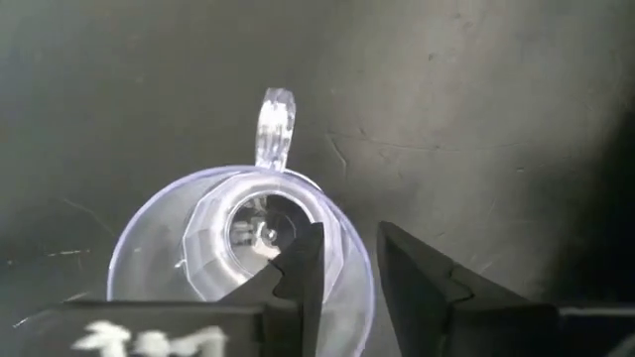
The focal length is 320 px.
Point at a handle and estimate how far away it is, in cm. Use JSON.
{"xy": [275, 125], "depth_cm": 17.0}
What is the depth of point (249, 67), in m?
0.17
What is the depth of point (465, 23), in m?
0.17
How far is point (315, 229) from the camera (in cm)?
9.8
